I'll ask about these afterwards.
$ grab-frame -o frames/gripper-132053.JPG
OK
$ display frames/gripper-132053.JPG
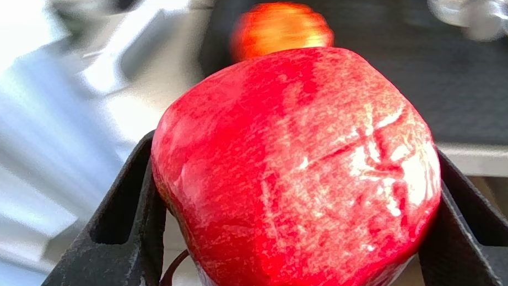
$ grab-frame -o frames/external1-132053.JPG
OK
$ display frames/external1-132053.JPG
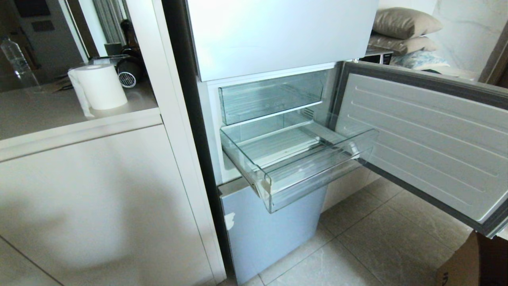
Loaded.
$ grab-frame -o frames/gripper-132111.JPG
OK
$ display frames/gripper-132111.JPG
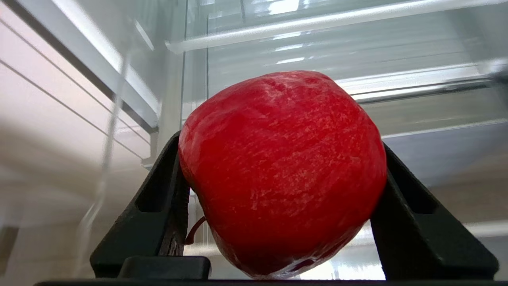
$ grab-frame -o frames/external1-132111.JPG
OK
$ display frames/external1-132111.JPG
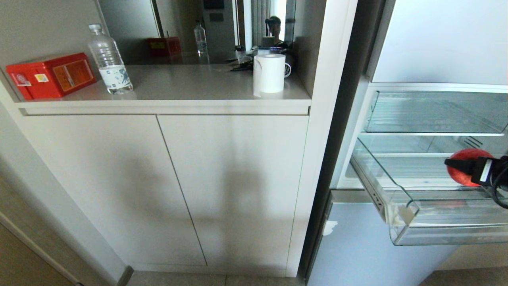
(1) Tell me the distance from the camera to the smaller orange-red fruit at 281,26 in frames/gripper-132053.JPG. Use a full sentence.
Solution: From where the picture was taken, the smaller orange-red fruit at 281,26 in frames/gripper-132053.JPG is about 13.2in away.
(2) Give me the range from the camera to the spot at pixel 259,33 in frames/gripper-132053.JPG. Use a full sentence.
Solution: Seen from the camera, the spot at pixel 259,33 in frames/gripper-132053.JPG lies at a depth of 13.2in.
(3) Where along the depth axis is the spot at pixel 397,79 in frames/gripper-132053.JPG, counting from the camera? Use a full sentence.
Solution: The distance from the camera to the spot at pixel 397,79 in frames/gripper-132053.JPG comes out to 13.7in.
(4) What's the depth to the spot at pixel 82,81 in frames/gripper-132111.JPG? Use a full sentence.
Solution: The estimated depth of the spot at pixel 82,81 in frames/gripper-132111.JPG from the camera is 14.8in.
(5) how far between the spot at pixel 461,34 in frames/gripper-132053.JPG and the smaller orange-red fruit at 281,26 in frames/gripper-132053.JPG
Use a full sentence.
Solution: The vector from the spot at pixel 461,34 in frames/gripper-132053.JPG to the smaller orange-red fruit at 281,26 in frames/gripper-132053.JPG has a length of 7.8in.
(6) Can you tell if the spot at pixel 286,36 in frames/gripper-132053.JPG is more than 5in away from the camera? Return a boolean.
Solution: True
